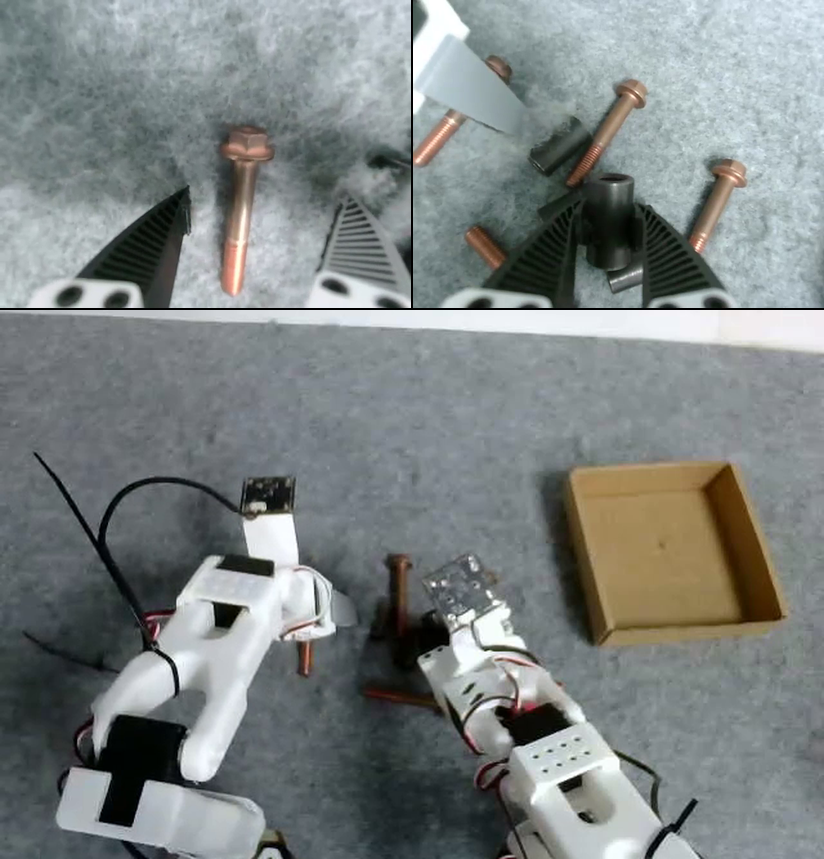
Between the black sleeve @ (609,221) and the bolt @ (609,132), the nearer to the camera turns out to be the black sleeve.
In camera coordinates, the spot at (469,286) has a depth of 5.3 inches.
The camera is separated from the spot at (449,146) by 6.2 inches.
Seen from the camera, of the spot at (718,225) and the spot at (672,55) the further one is the spot at (672,55).
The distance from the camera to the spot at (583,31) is 7.7 inches.
